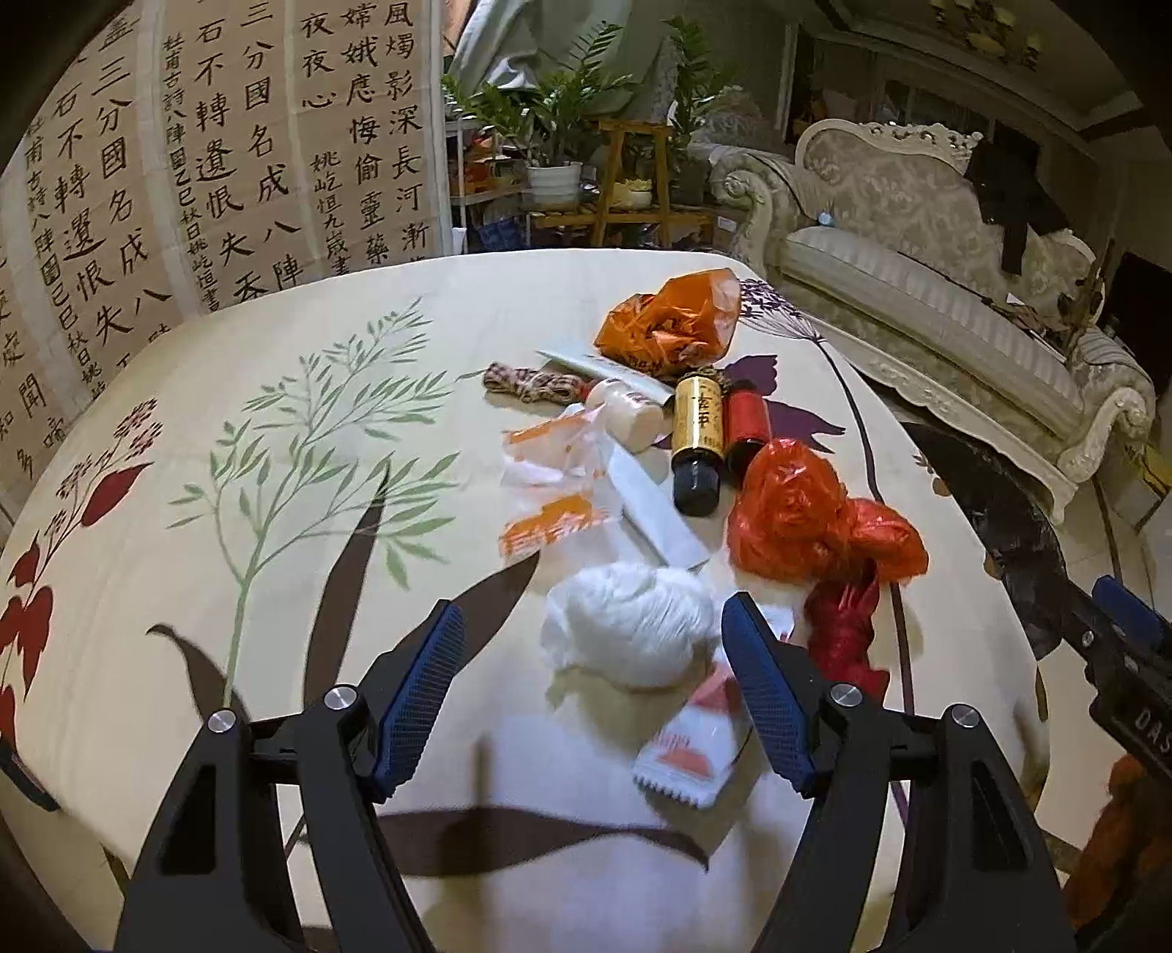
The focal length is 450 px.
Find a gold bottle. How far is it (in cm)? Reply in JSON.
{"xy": [696, 433], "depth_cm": 18.8}
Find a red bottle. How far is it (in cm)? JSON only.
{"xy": [748, 426], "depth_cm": 18.9}
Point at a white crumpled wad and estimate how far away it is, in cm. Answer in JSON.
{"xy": [631, 624], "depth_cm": 12.2}
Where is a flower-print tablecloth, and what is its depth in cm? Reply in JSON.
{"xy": [220, 587], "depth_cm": 14.7}
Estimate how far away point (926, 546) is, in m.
0.172
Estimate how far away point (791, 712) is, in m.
0.071
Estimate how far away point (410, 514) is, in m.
0.181
